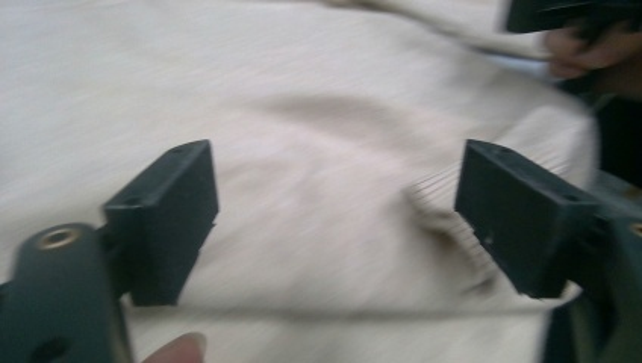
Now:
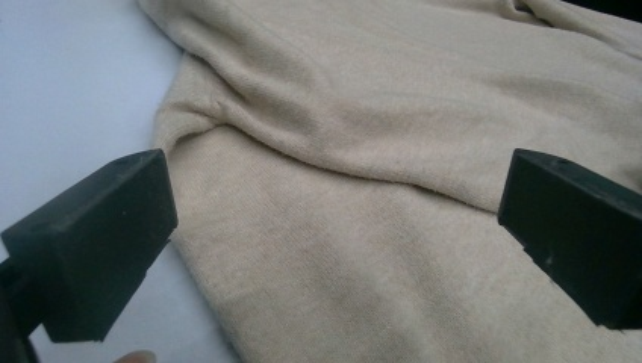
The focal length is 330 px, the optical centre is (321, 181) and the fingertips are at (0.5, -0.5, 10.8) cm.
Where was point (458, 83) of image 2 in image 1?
[228, 116]
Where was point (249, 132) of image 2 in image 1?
out of view
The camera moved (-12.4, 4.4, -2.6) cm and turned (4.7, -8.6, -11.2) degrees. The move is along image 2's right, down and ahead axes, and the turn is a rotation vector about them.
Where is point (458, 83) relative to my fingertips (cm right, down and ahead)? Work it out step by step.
Same point in image 1: (228, 116)
Lens distortion: small
Without the rotation = (228, 116) rotated by (-4.7, 8.6, 11.2) degrees = (291, 134)
Shift in x = 291 - 458 = -167 px
Pixels from centre = 291 - 321 = -30 px
Depth = (focal length * move right - pixels from centre * move ahead) / shift = (330 * (-12.4) - (-30) * (-2.6)) / (-167) = (-4092 - 78) / (-167) = -4170 / (-167) = 25.0 cm
Right of the camera = (x - centre x) * depth / focal length = (458 - 321) * 25.0 / 330 = 10.4 cm
Down from the camera = (y - centre y) * depth / focal length = (83 - 181) * 25.0 / 330 = -7.4 cm
Offset = (right, down, depth) - fingertips = (10.4, -7.4, 25.0) - (0.5, -0.5, 10.8) = (9.9, -6.9, 14.2) cm
Is that point where the fingertips would close? no
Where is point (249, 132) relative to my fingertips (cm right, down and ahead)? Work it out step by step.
Same point in image 1: out of view, so can't triangulate
Depth by eye ~ 16.7 cm
Right of the camera = (x - centre x) * depth / focal length = (249 - 321) * 16.7 / 330 = -3.6 cm
Down from the camera = (y - centre y) * depth / focal length = (132 - 181) * 16.7 / 330 = -2.5 cm
Offset = (right, down, depth) - fingertips = (-3.6, -2.5, 16.7) - (0.5, -0.5, 10.8) = (-4.1, -2.0, 5.9) cm
Is that point where the fingertips would close? no
